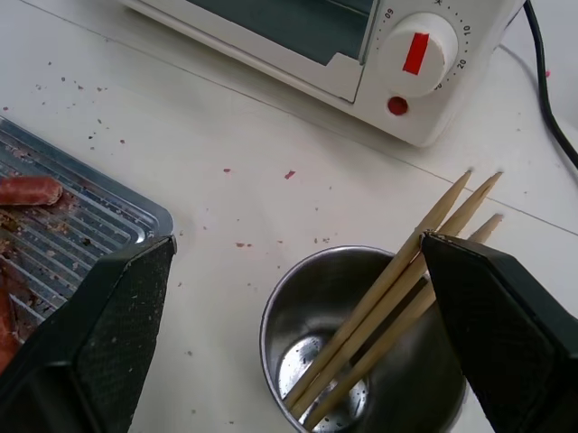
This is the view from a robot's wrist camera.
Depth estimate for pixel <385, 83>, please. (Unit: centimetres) approximately 21.4 centimetres
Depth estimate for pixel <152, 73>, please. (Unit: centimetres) approximately 31.3 centimetres
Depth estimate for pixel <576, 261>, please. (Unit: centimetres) approximately 22.9 centimetres
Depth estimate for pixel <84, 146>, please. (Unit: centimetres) approximately 26.1 centimetres
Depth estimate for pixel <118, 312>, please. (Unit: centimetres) approximately 6.8 centimetres
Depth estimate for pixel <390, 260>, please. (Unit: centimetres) approximately 14.7 centimetres
